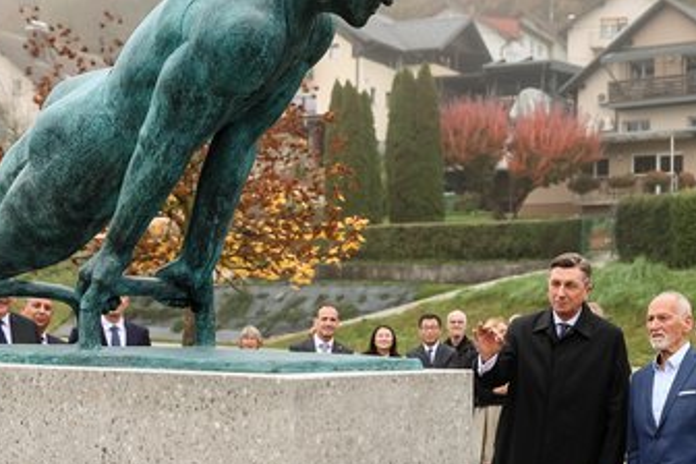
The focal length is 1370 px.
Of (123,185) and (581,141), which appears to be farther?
(581,141)

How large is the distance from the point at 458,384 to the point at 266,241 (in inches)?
549

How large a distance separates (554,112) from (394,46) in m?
16.6

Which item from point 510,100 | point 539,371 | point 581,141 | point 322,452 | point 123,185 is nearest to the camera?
point 322,452

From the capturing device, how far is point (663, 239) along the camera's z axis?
38.0m

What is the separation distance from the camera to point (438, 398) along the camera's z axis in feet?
11.8

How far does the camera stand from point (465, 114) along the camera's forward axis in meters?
60.9

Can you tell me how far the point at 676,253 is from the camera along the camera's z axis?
37.3 metres

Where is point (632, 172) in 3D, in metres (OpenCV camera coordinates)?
(12.53, -2.61, 59.99)

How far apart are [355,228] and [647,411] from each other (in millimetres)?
12660

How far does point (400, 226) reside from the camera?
45.8 metres

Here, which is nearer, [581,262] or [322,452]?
[322,452]

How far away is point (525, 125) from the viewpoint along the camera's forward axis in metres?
57.8

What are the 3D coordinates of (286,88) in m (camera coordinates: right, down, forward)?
(-0.18, -0.42, 4.09)

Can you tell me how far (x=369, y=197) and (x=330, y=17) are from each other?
4737cm

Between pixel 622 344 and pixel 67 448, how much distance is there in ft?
10.7

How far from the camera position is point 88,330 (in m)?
3.93

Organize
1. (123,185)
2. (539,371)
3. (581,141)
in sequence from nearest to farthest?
(123,185), (539,371), (581,141)

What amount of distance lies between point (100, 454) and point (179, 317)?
4181cm

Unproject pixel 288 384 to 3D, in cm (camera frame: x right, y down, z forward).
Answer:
(-14, 35, 314)

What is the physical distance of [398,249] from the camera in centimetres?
4569

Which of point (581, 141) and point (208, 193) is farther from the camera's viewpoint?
point (581, 141)

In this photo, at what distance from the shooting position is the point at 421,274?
146ft
